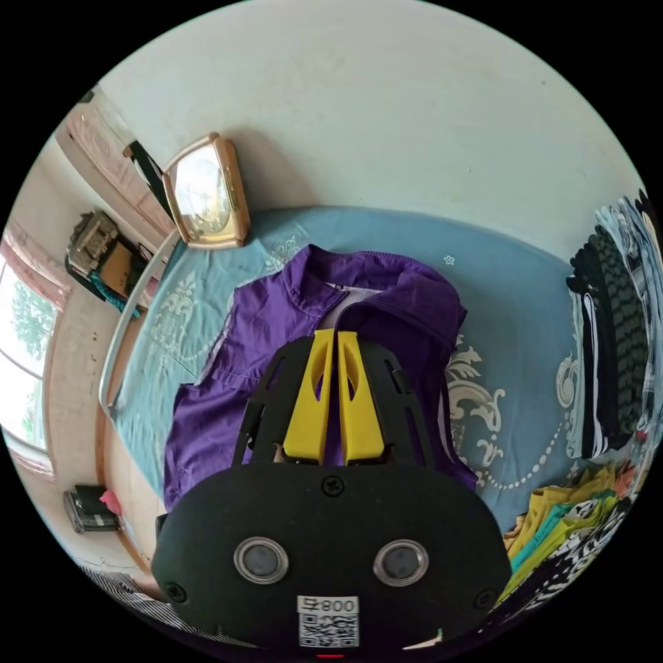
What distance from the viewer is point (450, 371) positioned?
31.2 cm

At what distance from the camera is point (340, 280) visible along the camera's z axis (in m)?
0.415

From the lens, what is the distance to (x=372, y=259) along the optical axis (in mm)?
383

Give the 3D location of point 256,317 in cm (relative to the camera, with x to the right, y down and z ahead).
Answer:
(-18.9, -4.7, 44.4)

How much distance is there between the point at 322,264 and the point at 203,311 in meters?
0.402

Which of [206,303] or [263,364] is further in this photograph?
[206,303]

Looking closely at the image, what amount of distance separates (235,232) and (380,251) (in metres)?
0.461

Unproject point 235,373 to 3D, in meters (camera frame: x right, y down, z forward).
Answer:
(-0.222, 0.082, 0.398)

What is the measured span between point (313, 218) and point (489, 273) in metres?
0.508

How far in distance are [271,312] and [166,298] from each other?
23.38 inches

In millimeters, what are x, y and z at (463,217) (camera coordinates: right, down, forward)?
(352, -329, 405)

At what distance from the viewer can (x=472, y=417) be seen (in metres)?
0.280

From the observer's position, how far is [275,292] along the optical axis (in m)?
0.435

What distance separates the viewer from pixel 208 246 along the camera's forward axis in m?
0.622

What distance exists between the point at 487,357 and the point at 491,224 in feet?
1.261

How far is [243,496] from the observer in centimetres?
4.0

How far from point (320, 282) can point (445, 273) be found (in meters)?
0.281

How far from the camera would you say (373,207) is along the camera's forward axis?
0.497m

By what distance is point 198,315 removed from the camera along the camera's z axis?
1.718 feet
